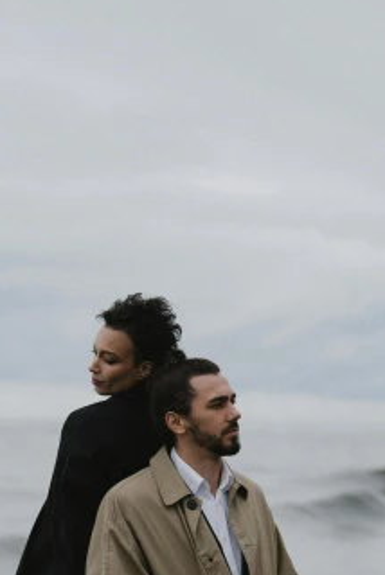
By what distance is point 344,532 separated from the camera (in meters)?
35.2

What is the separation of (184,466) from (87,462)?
25 cm

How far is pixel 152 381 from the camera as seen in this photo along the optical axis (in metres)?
3.90

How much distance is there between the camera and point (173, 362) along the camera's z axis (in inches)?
155

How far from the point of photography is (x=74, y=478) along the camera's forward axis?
152 inches

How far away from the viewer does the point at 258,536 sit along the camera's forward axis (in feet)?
12.7

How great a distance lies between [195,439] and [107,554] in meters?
0.38

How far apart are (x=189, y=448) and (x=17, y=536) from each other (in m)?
28.9

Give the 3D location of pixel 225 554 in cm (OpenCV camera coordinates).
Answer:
(8, 67, 379)

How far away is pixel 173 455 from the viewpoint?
3.88m

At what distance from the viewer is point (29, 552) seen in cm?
394

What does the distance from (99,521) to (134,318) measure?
562 mm

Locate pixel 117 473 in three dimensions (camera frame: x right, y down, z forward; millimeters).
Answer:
(-193, 480, 3903)

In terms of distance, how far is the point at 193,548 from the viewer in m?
3.75

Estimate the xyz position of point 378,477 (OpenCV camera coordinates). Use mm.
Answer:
(5520, 5612, 44856)

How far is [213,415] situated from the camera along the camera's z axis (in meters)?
3.79
